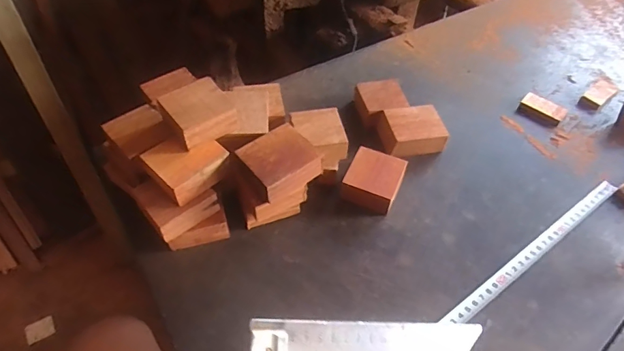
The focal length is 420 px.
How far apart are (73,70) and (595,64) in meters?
1.274

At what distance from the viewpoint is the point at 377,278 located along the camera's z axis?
15.96 inches

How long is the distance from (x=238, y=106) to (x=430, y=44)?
1.207 ft

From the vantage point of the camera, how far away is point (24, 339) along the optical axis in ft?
3.880

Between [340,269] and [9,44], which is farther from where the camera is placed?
[9,44]

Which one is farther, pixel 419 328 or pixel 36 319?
pixel 36 319

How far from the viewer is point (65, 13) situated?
1.129 metres

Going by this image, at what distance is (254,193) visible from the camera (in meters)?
0.402

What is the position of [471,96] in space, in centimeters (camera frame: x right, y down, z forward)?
(21.9, -10.8, 57.9)

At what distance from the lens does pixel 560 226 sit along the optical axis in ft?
1.482

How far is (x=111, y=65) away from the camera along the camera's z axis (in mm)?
1276

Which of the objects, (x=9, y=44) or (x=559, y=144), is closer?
(x=559, y=144)

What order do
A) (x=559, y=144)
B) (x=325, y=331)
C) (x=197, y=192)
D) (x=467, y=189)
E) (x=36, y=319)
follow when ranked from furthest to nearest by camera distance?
(x=36, y=319), (x=559, y=144), (x=467, y=189), (x=197, y=192), (x=325, y=331)

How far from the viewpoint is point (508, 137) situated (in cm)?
53.1

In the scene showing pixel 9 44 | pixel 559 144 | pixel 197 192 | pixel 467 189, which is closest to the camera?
pixel 197 192

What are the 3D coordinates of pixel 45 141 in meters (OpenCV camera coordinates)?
(-0.765, -0.099, 1.216)

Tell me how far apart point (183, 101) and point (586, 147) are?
0.482m

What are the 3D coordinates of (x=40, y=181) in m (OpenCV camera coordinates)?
(-0.808, 0.019, 1.259)

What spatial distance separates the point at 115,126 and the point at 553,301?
44.9 cm

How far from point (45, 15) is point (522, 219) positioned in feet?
4.015

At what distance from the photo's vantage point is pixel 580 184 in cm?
48.6

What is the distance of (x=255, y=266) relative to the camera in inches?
16.24

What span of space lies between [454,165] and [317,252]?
0.198 metres
